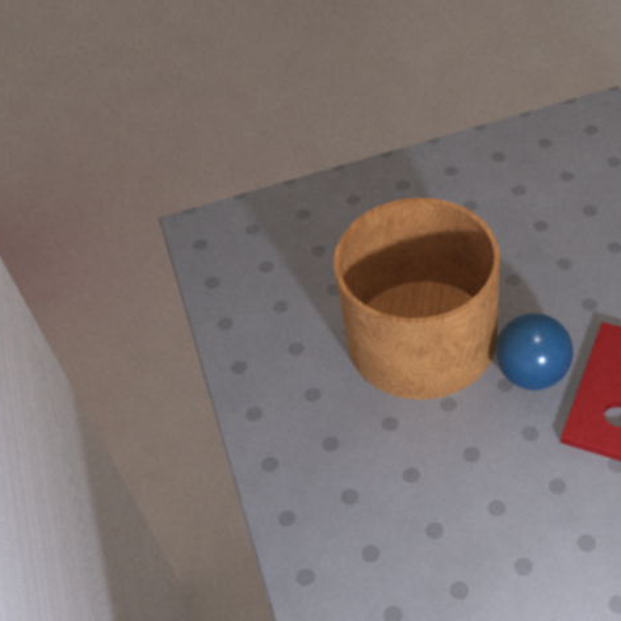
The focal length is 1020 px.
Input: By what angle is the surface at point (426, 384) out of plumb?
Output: 0°.
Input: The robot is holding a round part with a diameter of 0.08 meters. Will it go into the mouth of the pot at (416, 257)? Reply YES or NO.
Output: YES.
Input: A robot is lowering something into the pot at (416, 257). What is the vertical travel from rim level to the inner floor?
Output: 0.11 meters.
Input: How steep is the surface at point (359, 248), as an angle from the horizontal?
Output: 90°.
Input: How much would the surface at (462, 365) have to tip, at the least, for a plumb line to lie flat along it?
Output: 0°.
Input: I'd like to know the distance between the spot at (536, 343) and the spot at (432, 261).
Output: 0.15 meters.
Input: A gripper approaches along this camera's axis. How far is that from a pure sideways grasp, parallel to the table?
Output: 51°.
